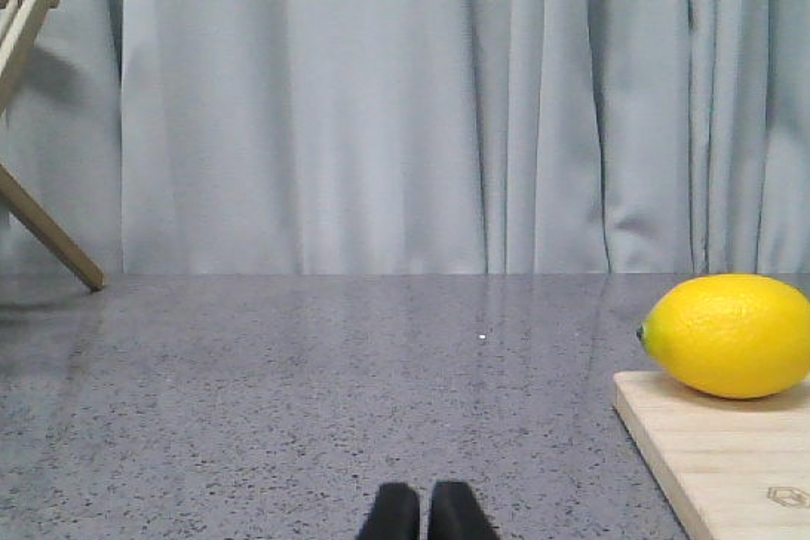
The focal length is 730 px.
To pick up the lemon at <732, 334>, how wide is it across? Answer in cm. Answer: 7.2 cm
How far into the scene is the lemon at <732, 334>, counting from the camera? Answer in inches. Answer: 14.1 in
